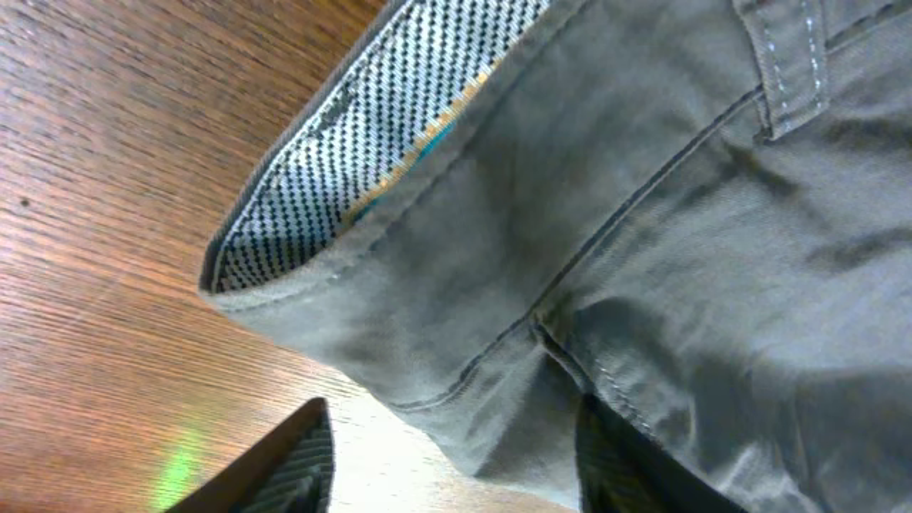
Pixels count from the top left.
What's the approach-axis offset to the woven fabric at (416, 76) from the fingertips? ~1.4 cm
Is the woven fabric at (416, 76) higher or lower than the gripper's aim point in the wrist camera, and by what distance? Up: 6.5 cm
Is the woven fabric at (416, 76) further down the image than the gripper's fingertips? No
